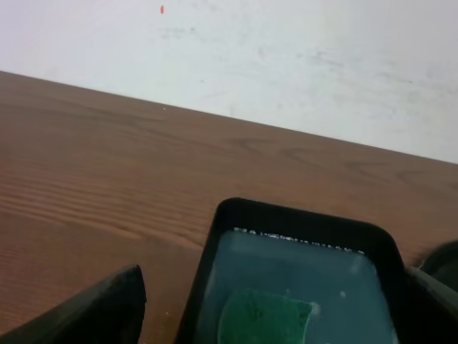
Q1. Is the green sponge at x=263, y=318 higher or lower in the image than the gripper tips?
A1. Lower

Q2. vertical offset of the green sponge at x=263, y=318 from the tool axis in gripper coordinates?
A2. Down 5.2 in

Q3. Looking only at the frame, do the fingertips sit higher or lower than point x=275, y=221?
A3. Lower

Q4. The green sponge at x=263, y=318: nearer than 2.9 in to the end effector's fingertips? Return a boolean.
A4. False

